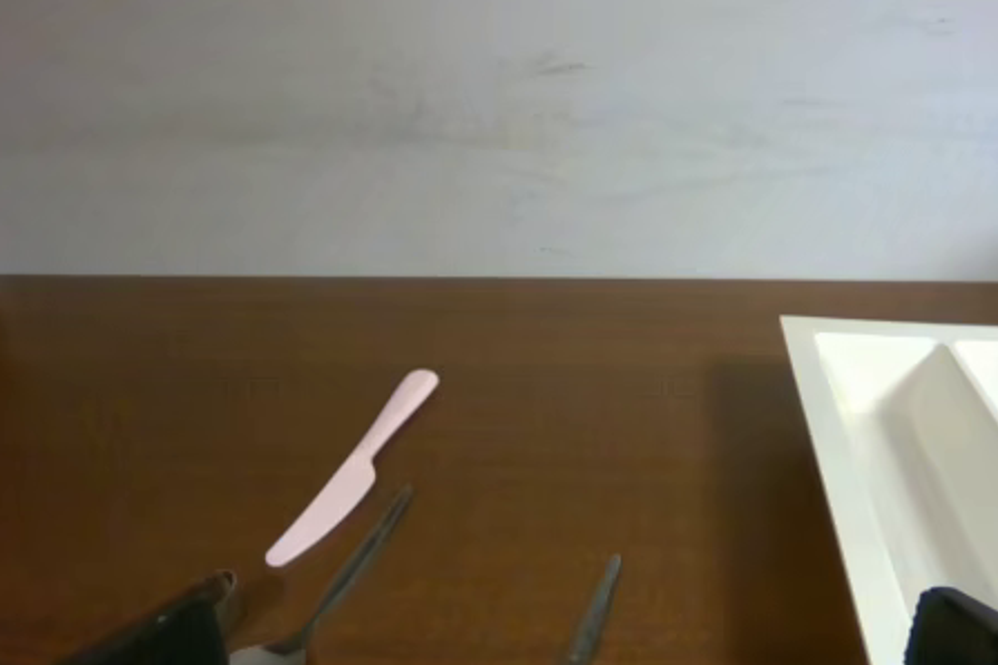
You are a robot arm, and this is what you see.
Measured against the claw, the pink knife lies left.
Aligning the TCP with the utensil handle located at column 418, row 384 requires a shift to the left.
In the pointing direction, the distance still to close between the jaws and the utensil handle located at column 418, row 384 is 34 centimeters.
